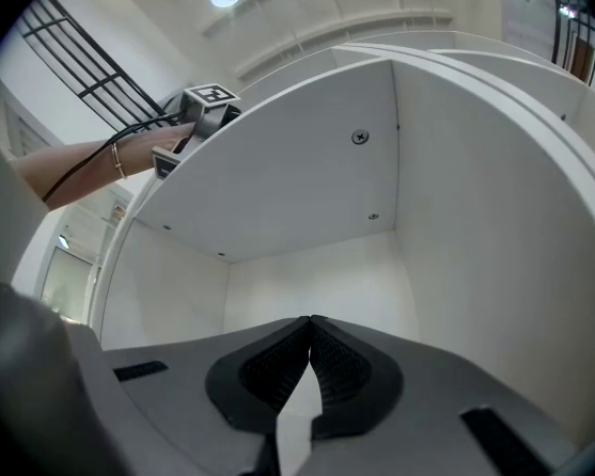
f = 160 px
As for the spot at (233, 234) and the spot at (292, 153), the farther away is the spot at (233, 234).
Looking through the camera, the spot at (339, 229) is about two hundred fifty-six millimetres away.
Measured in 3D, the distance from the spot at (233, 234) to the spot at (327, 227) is one hundred fifty-eight millimetres.
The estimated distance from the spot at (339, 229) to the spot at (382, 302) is one hundred thirty-four millimetres.
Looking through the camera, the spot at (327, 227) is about two hundred fifty-one millimetres away.
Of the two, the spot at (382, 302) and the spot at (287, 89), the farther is the spot at (382, 302).
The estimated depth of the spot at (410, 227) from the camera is one hundred sixty-one millimetres.
